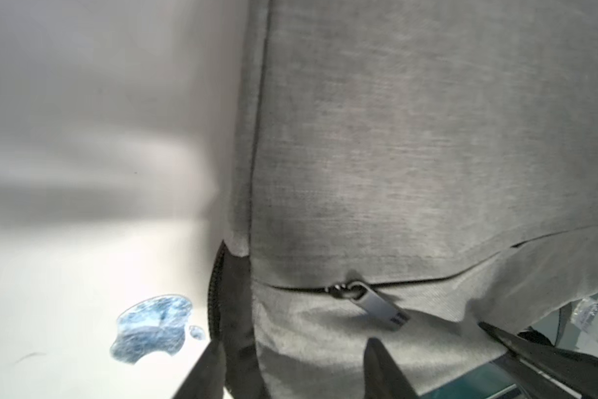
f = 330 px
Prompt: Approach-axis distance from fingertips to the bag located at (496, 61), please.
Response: 1.9 in

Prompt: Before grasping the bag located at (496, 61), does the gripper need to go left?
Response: No

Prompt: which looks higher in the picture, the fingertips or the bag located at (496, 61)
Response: The bag located at (496, 61)

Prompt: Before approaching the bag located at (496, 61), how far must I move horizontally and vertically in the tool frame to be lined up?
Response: Right by 2.5 in / up by 2.8 in

